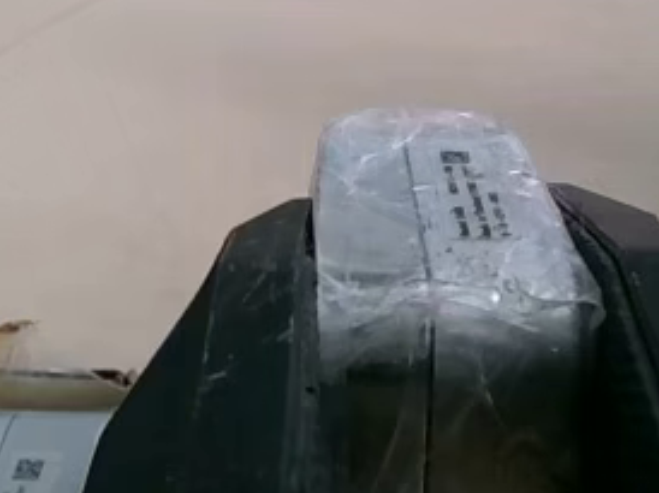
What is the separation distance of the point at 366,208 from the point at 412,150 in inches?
0.51

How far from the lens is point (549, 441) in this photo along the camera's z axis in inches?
2.99

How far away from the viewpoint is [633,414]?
0.07 meters

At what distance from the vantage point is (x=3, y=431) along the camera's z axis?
0.407ft

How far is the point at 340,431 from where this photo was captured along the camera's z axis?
0.08 meters

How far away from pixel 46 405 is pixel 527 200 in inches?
3.07

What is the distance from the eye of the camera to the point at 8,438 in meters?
0.12

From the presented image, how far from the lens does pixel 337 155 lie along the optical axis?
0.306 ft

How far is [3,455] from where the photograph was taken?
0.12m

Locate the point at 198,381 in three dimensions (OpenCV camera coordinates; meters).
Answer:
(-0.009, 0.009, 0.066)

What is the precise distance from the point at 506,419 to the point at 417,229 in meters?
0.02

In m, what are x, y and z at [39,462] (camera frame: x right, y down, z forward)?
(-0.036, 0.027, 0.120)

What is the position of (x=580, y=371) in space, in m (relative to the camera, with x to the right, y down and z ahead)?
(0.019, 0.009, 0.073)

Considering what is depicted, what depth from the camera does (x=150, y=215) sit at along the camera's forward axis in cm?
23.9

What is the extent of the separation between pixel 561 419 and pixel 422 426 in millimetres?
11

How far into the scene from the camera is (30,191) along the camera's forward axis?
0.25 metres
